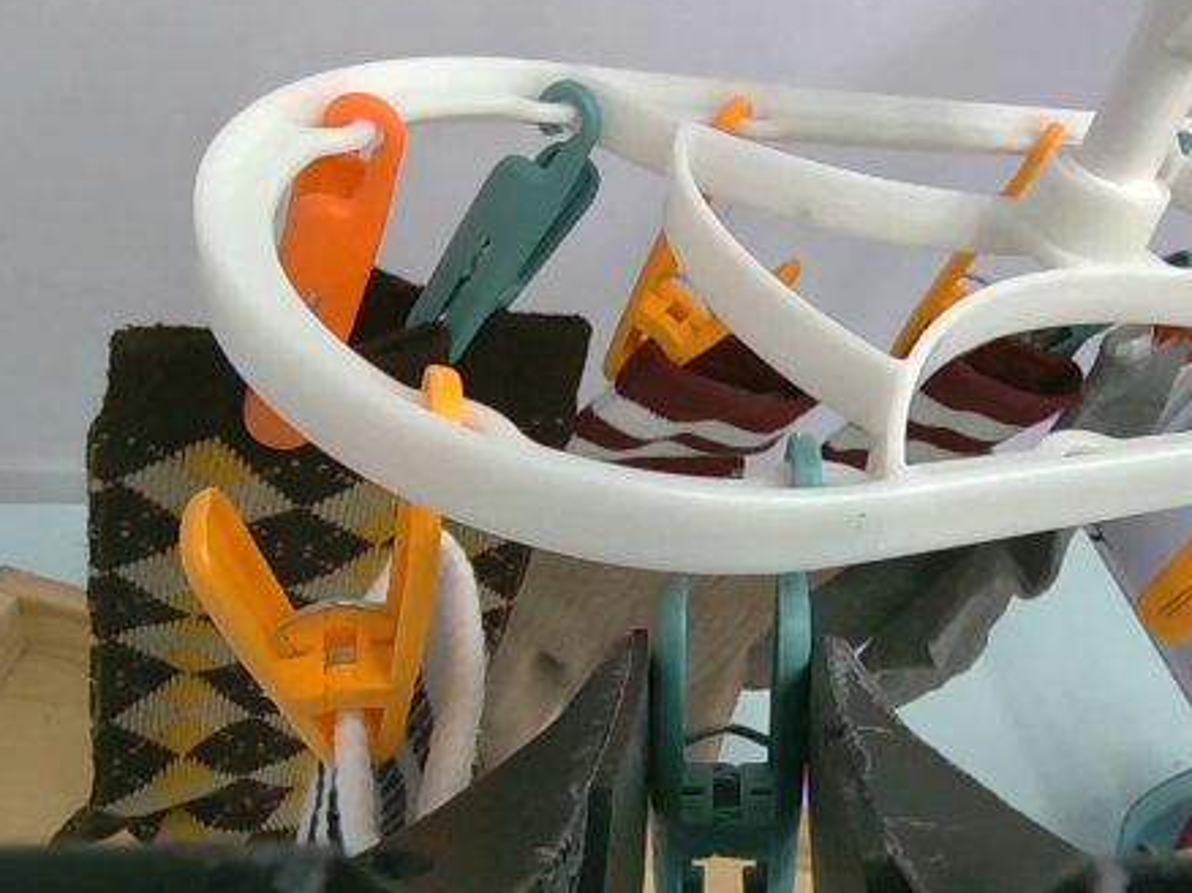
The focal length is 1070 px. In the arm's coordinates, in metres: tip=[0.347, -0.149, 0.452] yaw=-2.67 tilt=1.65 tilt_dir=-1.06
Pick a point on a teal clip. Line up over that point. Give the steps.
Teal clip: pixel (526, 208)
Spot straight below the gripper: (730, 663)
Gap right in the image ≈ -0.044 m
Gap up in the image ≈ 0.108 m
Image right, in the arm's axes = (cos(yaw), sin(yaw)) = (cos(-2.67), sin(-2.67)) = (-0.891, -0.454)
Image up, in the arm's axes = (-sin(yaw), cos(yaw)) = (0.454, -0.891)
Move = gap right * image right + gap up * image up = -0.044 * (-0.891, -0.454) + 0.108 * (0.454, -0.891) = (0.088, -0.076) m
Goal = tip + move = (0.347, -0.149) + (0.088, -0.076) = (0.435, -0.225) m
Length of the move = sqrt(0.088^2 + (-0.076)^2) = 0.116 m
Lined up to begin with (within 0.02 m)? 0.116 >= 0.02, so no
